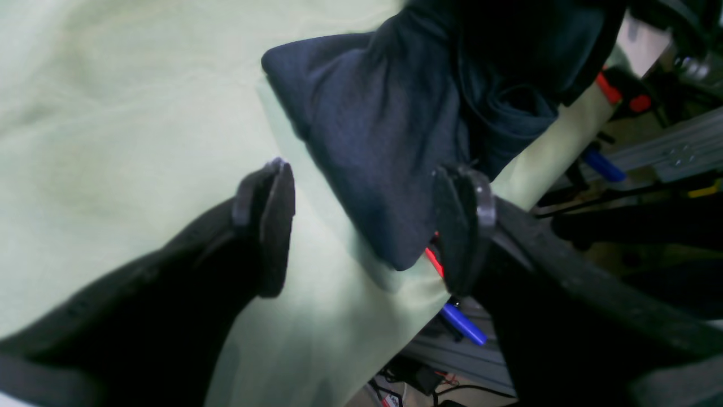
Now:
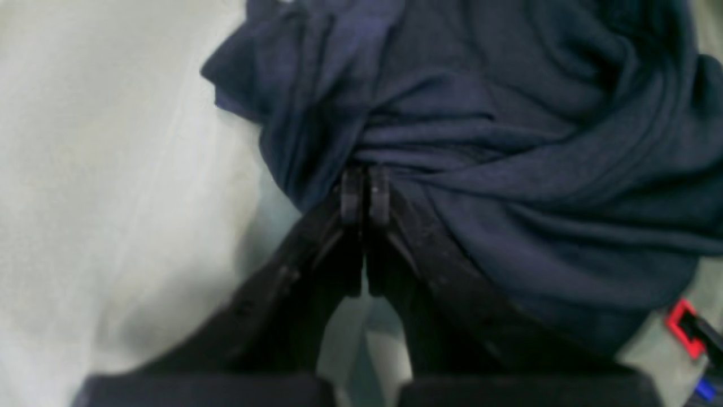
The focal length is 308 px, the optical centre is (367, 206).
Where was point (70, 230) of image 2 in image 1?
out of view
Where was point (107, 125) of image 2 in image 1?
out of view
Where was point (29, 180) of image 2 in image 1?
out of view
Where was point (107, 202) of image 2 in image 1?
out of view
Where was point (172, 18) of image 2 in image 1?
out of view
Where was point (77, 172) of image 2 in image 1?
out of view
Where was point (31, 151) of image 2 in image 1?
out of view
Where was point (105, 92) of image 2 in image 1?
out of view
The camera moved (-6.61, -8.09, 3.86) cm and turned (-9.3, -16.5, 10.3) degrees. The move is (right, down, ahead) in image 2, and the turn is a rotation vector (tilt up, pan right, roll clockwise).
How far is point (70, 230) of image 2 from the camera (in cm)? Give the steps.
Same point in image 1: out of view, so can't triangulate
Depth by eye ≈ 14.0 cm
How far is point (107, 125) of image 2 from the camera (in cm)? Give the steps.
Same point in image 1: out of view, so can't triangulate
Depth by eye ≈ 14.9 cm
